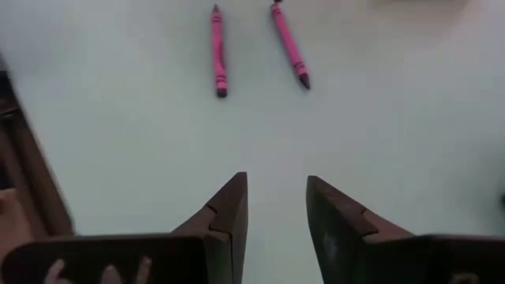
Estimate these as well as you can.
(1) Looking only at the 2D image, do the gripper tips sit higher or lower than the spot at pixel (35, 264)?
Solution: Higher.
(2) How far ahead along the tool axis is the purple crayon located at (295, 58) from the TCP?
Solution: ~13.5cm.
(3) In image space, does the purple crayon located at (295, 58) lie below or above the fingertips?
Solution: Above.
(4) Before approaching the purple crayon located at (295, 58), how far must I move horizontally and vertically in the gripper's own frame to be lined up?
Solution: Right by 2.2cm, then up by 4.6cm.
